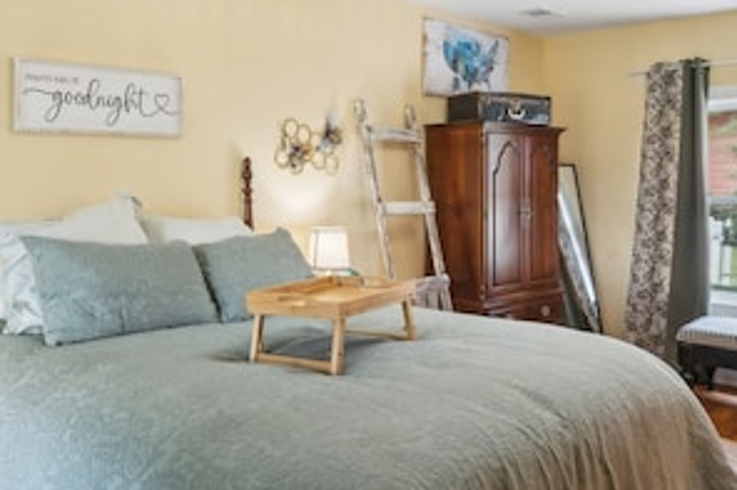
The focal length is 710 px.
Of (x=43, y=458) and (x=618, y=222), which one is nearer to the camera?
(x=43, y=458)

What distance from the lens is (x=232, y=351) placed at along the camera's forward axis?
207 cm

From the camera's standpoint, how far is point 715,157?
4936 mm

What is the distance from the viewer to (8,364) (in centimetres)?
195

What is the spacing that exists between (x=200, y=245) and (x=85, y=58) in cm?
94

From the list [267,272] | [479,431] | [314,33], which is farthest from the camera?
[314,33]

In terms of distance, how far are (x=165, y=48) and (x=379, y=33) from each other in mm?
1511

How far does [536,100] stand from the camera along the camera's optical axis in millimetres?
4640

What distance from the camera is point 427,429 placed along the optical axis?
59.5 inches

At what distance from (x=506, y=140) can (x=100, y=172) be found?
248 centimetres

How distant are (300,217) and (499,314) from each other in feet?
4.44

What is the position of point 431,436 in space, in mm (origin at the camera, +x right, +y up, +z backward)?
(117, -374, -1483)

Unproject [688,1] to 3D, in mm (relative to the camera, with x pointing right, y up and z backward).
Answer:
(1903, 1486, -4372)

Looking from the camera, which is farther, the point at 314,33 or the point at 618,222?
the point at 618,222

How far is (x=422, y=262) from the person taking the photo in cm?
457

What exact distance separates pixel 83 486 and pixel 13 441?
367mm

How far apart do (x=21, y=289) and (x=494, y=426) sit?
1.55 m

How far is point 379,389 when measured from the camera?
1742mm

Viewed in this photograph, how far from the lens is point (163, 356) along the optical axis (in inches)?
76.5

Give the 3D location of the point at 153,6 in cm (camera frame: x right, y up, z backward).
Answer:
(-97, 108, -301)

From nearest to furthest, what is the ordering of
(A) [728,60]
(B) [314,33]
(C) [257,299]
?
1. (C) [257,299]
2. (B) [314,33]
3. (A) [728,60]

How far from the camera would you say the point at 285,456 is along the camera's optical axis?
1.35 metres

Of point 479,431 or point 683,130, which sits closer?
point 479,431
